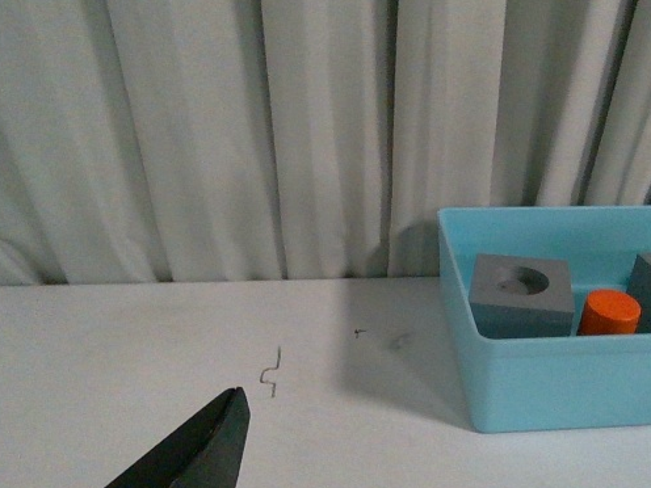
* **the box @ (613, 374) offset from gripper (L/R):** right by 148 mm
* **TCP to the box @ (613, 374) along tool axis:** 225 mm
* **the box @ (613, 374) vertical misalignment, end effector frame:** down by 184 mm
